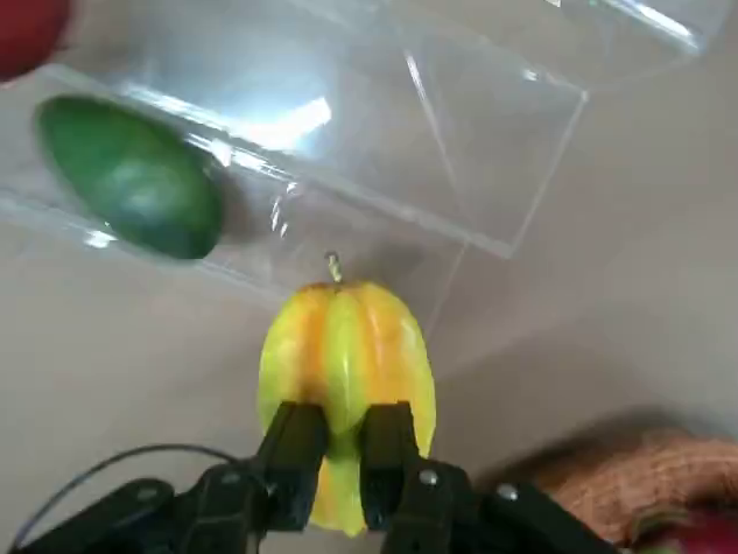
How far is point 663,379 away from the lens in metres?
0.344

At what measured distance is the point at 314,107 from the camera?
0.894ft

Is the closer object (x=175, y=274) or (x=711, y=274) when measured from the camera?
(x=175, y=274)

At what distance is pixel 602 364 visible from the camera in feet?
1.100

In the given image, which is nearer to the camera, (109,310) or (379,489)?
(379,489)

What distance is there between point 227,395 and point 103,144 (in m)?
0.183

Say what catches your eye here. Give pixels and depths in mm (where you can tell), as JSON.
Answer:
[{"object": "green fruit", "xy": [132, 173], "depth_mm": 194}, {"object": "yellow star fruit", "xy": [342, 349]}]

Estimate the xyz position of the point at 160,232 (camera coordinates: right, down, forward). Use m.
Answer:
(-0.094, -0.020, 0.203)

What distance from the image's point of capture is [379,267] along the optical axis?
300 mm

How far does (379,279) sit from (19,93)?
234 millimetres

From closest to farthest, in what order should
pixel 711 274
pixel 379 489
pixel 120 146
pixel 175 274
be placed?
1. pixel 379 489
2. pixel 120 146
3. pixel 175 274
4. pixel 711 274

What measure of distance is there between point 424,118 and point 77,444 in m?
0.320

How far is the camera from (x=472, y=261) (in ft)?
1.003

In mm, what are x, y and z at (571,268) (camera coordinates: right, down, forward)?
(142, -6, 314)

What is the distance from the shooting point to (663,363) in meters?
0.341

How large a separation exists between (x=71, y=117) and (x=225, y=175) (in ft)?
0.294

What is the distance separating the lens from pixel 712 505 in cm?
34.6

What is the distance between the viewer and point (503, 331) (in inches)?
12.62
